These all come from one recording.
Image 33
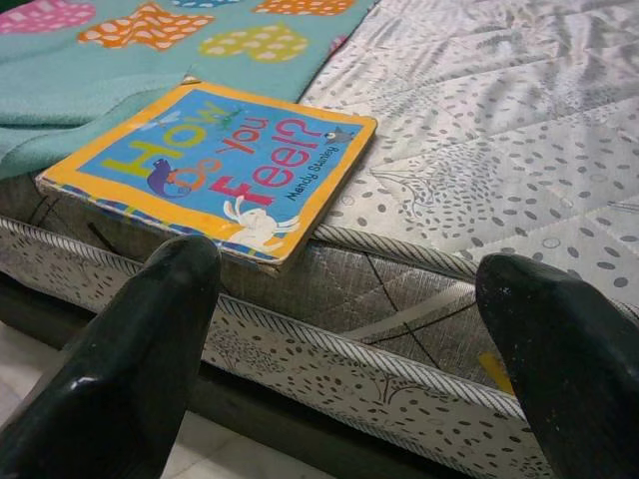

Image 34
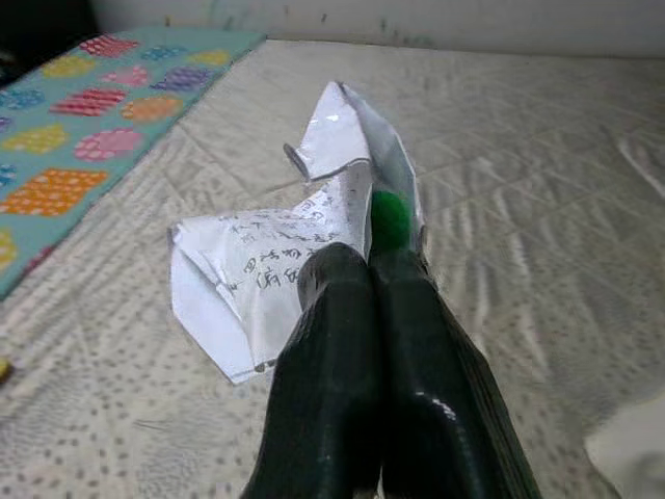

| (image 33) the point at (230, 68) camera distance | 40.4 centimeters |
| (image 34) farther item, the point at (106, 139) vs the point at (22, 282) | The point at (106, 139) |
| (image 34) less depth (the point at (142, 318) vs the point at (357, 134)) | The point at (357, 134) |
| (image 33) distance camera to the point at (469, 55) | 42.1 centimeters |
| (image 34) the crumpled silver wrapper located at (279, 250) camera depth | 13.1 centimeters |
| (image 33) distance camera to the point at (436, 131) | 32.0 centimeters |
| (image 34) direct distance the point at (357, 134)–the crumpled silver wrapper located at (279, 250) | 4.3 centimeters |
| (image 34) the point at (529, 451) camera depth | 38.1 centimeters |
